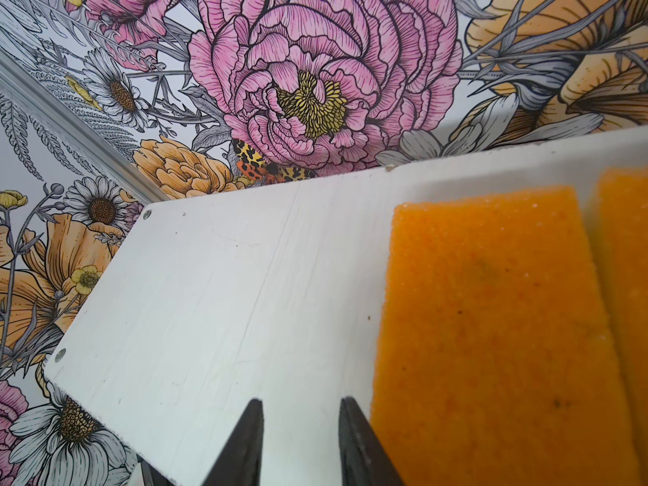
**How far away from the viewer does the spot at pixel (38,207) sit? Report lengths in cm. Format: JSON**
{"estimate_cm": 47.0}

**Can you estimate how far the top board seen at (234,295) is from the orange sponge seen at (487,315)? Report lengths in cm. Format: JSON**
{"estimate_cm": 14.9}

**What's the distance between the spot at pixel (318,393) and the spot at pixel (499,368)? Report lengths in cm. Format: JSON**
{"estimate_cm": 7.6}

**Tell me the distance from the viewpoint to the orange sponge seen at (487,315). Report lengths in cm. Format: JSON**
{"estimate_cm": 9.7}

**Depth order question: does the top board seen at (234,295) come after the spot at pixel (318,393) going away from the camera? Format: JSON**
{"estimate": true}

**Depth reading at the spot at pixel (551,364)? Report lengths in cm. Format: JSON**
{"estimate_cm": 8.4}

